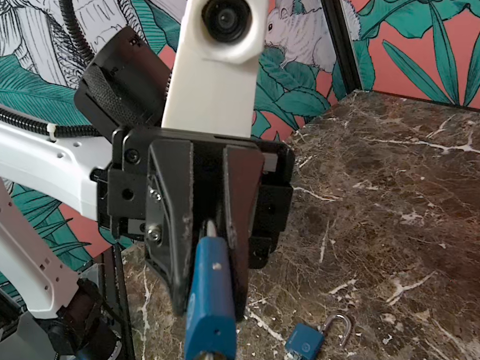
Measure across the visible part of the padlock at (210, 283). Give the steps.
True size ~ 3.6 cm
Opposite edges: (210, 236), (210, 352)
Size in the image = 352 - 236 = 116 px
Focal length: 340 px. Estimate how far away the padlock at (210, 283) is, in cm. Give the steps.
Distance from the camera = focal length * true size / size in the image = 340 * 3.6 / 116 = 10.6 cm
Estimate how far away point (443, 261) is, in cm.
42.4
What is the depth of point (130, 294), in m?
0.67
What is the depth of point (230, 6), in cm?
14.5
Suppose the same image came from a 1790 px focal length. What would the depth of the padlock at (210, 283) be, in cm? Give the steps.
Distance from the camera = focal length * true size / size in the image = 1790 * 3.6 / 116 = 55.6 cm
